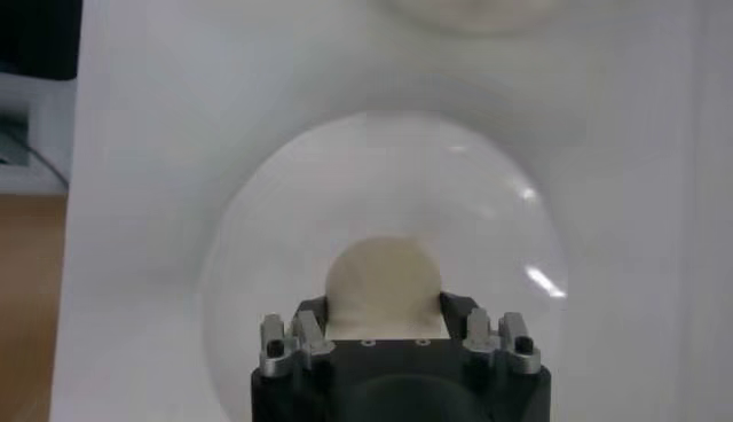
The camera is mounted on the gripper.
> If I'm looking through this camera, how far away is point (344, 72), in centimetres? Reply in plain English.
The z-distance from the camera to point (344, 72) is 32.1 cm.
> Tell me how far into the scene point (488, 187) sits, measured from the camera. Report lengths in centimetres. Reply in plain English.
The camera is separated from point (488, 187) by 33.6 cm.
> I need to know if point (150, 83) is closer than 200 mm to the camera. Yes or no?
No.
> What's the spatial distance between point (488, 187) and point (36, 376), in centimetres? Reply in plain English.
Point (488, 187) and point (36, 376) are 109.4 cm apart.
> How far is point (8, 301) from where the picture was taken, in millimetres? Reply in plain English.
Point (8, 301) is at a depth of 845 mm.
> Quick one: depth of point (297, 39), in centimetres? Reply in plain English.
Measured from the camera, point (297, 39) is 31.2 cm away.
